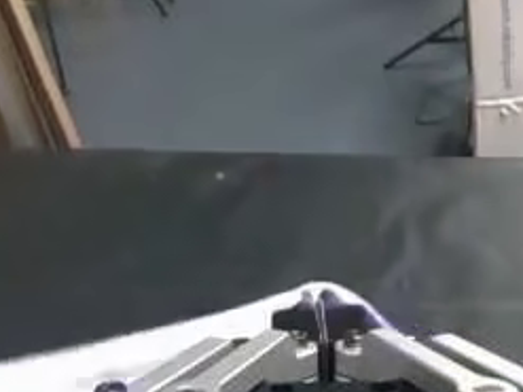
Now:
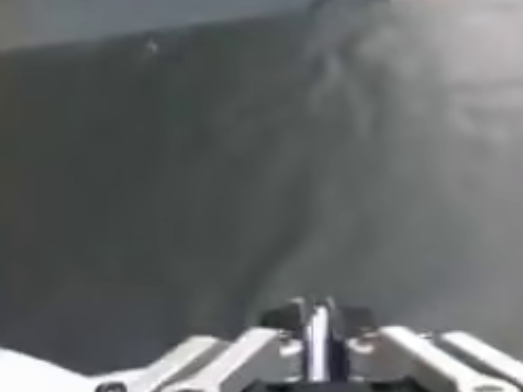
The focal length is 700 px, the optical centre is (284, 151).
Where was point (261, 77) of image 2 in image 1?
[331, 246]
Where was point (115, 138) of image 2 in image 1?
[166, 302]
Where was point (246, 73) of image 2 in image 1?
[316, 237]
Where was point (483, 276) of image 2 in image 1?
out of view
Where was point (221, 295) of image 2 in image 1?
out of view
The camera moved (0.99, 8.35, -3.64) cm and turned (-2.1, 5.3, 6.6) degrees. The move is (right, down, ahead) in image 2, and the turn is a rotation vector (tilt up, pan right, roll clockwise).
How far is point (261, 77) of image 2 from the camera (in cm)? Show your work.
Match in image 1: (331, 246)
Lens distortion: small
Corrected for the turn = (331, 246) rotated by (2.1, -5.3, -6.6) degrees = (275, 218)
Shift in y = 218 - 77 = 141 px
Pixels from centre = 218 - 151 = 67 px
Depth = (focal length * move down - pixels from centre * move ahead) / shift = (700 * 8.35 - 67 * (-3.64)) / 141 = (5845 - (-243.88)) / 141 = 6088.88 / 141 = 43.2 cm
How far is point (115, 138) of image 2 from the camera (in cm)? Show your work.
Match in image 1: (166, 302)
Lens distortion: small
Corrected for the turn = (166, 302) rotated by (2.1, -5.3, -6.6) degrees = (117, 294)
Shift in y = 294 - 138 = 156 px
Pixels from centre = 294 - 151 = 143 px
Depth = (focal length * move down - pixels from centre * move ahead) / shift = (700 * 8.35 - 143 * (-3.64)) / 156 = (5845 - (-520.52)) / 156 = 6365.52 / 156 = 40.8 cm
